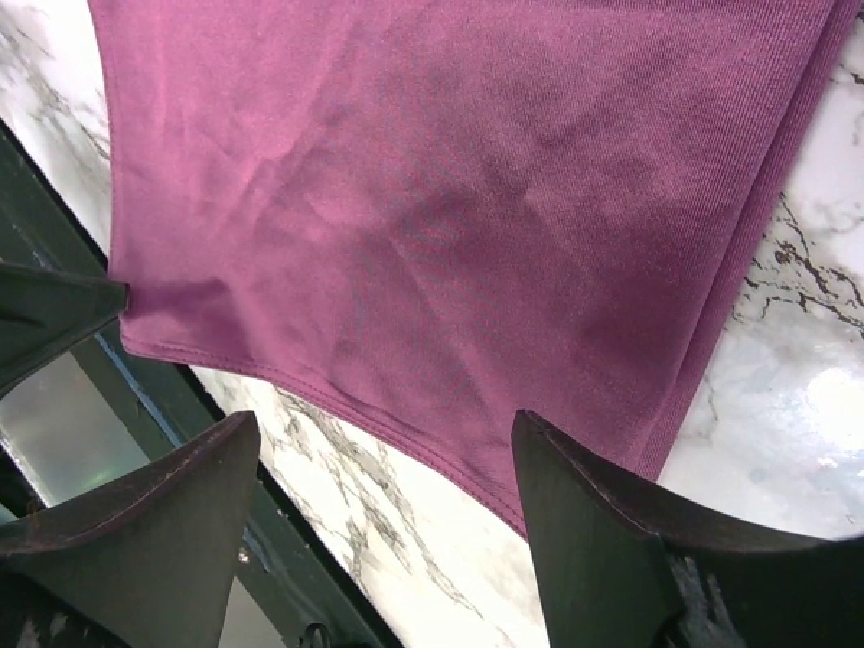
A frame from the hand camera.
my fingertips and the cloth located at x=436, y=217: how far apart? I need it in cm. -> roughly 6.8 centimetres
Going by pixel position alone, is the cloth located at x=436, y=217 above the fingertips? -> yes
